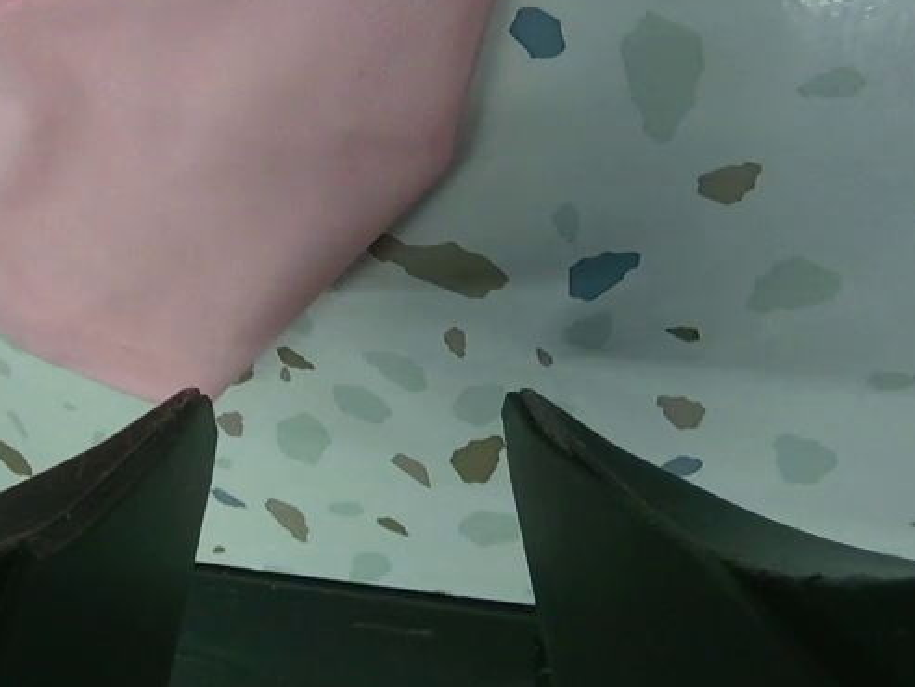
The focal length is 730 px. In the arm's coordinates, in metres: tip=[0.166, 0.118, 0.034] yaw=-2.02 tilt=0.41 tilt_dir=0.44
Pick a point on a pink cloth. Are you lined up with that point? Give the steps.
Pink cloth: at (123, 99)
Where the gripper would land: (397, 325)
Error right in the picture ~ -0.058 m
Error up in the picture ~ 0.050 m
Picture right, in the arm's axes = (cos(yaw), sin(yaw)) = (cos(-2.02), sin(-2.02)) = (-0.434, -0.901)
Picture up, in the arm's axes = (-sin(yaw), cos(yaw)) = (0.901, -0.434)
Move = error right * picture right + error up * picture up = -0.058 * (-0.434, -0.901) + 0.050 * (0.901, -0.434) = (0.070, 0.031) m
Goal = tip + move = (0.166, 0.118) + (0.070, 0.031) = (0.236, 0.149) m
Length of the move = sqrt(0.070**2 + 0.031**2) = 0.077 m
Lined up (within 0.02 m)? 0.077 >= 0.02, so no
